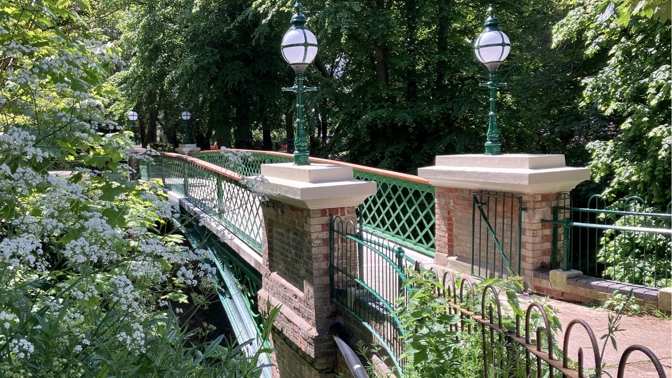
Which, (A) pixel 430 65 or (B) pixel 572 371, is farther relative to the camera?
(A) pixel 430 65

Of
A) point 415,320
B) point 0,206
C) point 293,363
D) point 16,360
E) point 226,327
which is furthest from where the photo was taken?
point 226,327

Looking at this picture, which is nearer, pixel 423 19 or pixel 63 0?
pixel 63 0

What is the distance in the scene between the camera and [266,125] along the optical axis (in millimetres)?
21578

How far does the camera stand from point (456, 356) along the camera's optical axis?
2893mm

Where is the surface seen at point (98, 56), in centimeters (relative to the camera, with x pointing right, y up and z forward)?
(-161, 90, 347)

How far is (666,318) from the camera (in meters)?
4.28

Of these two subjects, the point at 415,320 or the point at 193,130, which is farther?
the point at 193,130

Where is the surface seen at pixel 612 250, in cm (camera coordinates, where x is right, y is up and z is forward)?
(408, -91, 759)

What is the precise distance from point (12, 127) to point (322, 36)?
1232 centimetres

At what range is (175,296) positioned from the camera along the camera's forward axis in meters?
4.89

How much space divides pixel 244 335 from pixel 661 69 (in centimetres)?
756

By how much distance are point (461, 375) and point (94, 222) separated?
2029 mm

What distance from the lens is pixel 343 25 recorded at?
41.6ft

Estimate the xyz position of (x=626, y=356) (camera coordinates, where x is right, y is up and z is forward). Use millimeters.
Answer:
(1045, -601, 1846)

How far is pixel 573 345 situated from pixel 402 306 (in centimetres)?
131

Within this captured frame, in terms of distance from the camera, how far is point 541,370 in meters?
2.49

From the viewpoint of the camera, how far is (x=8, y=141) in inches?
93.5

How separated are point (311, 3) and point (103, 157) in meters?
12.1

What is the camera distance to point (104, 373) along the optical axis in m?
2.12

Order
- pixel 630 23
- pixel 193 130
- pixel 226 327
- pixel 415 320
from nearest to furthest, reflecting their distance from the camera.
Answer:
1. pixel 415 320
2. pixel 630 23
3. pixel 226 327
4. pixel 193 130

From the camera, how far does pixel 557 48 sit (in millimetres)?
12969

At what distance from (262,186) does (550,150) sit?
1194 cm
